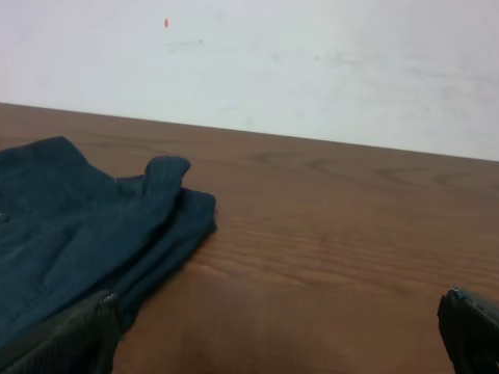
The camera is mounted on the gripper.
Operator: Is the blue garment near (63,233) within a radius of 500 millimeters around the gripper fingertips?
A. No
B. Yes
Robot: B.
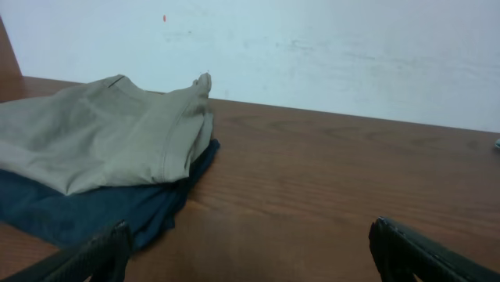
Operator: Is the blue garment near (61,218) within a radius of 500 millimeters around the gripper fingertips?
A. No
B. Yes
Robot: B.
